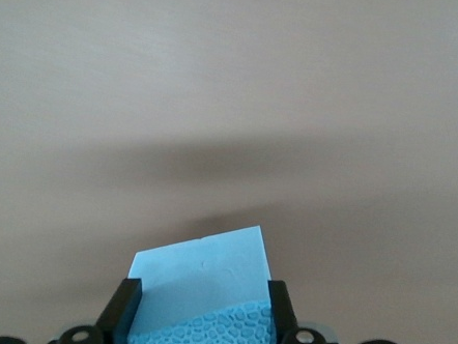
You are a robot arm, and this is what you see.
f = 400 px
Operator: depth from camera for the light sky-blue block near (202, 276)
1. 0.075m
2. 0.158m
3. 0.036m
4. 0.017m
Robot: 2
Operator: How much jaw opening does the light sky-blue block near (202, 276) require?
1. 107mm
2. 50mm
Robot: 2
